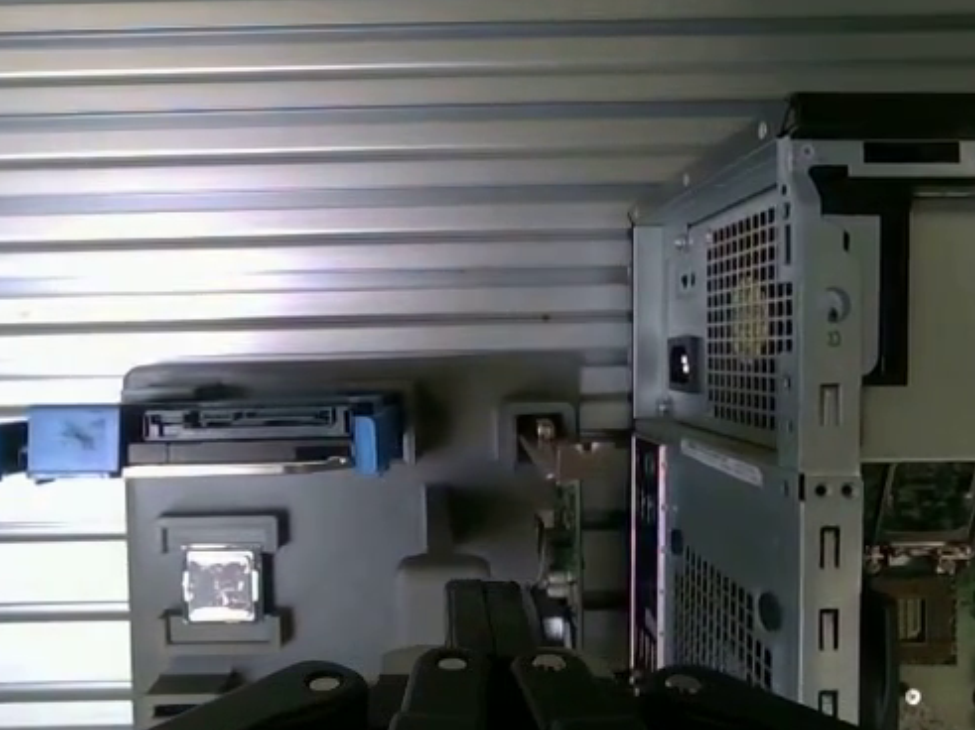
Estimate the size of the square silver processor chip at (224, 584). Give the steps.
Real size ~ 3.6 cm
Opposite edges: (183, 584), (261, 584)
Apparent size = 261 - 183 = 78 px
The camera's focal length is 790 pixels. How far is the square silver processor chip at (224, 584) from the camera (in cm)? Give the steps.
Distance from the camera = focal length * real size / apparent size = 790 * 3.6 / 78 = 36.5 cm
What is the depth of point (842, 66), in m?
0.375
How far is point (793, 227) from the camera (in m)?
0.209
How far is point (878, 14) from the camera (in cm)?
37.5
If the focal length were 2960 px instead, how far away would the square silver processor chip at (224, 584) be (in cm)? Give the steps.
Distance from the camera = focal length * real size / apparent size = 2960 * 3.6 / 78 = 136.6 cm
